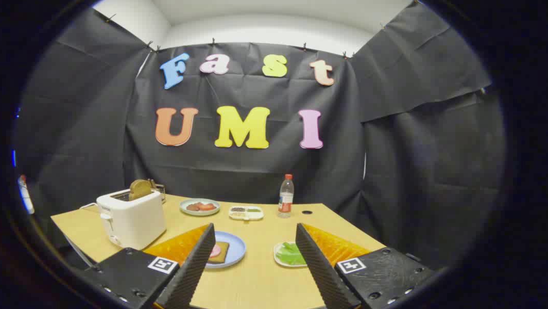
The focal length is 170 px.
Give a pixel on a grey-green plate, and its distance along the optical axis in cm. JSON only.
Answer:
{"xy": [199, 207], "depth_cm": 70.3}

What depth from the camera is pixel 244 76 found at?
1.072 m

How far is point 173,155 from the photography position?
38.06 inches

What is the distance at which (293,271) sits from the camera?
12.04 inches

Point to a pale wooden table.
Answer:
(257, 283)

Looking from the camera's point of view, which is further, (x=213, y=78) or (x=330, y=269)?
(x=213, y=78)

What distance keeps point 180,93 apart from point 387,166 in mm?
1526

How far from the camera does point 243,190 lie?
105.0 cm

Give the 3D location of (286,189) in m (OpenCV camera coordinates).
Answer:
(0.056, 0.178, 0.733)

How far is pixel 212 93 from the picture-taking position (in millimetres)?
1040

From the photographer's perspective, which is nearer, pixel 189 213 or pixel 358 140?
pixel 189 213

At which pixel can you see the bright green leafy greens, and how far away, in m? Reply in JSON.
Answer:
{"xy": [290, 255], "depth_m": 0.385}

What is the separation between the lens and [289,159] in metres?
1.102

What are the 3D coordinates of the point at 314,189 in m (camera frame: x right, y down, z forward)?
(0.289, 0.284, 1.130)

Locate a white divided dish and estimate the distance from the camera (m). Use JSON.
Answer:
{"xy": [246, 212], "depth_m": 0.740}

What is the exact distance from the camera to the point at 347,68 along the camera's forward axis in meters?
1.100

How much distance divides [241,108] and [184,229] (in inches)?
35.56

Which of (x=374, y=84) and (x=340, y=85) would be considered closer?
(x=374, y=84)

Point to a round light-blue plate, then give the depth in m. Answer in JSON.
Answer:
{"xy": [234, 249], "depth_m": 0.391}

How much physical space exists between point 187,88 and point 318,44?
1195 mm

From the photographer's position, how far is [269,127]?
3.607ft

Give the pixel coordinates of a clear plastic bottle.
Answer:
(286, 196)

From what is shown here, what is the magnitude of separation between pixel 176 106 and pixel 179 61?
480 millimetres
